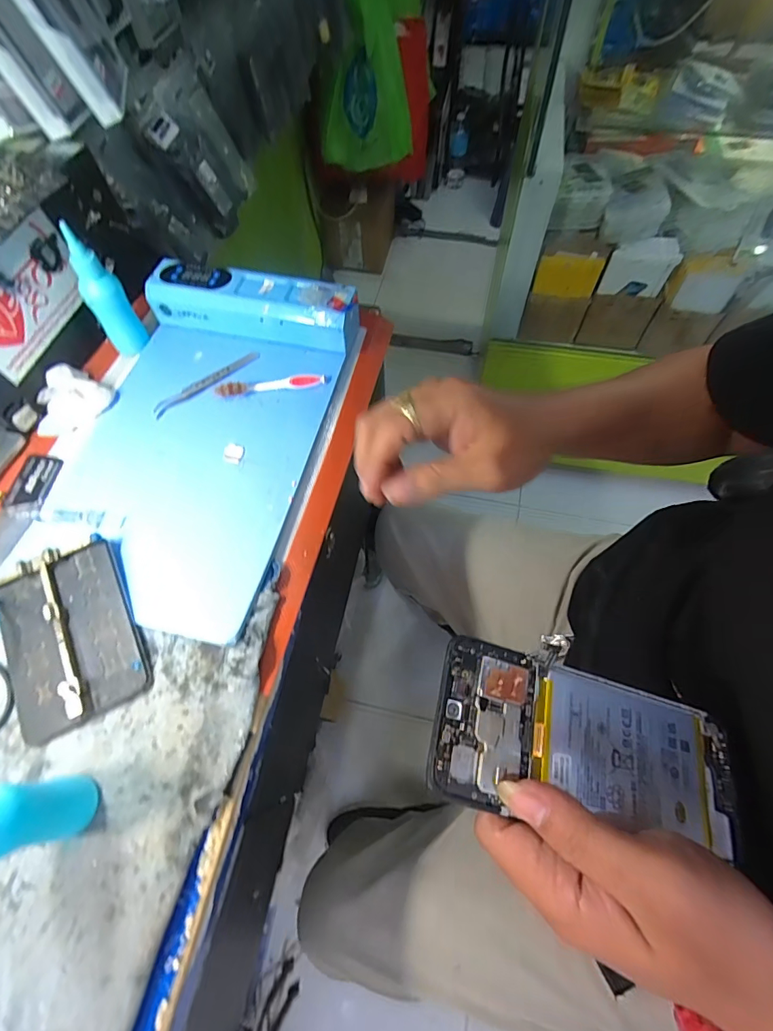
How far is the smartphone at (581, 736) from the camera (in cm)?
22.1
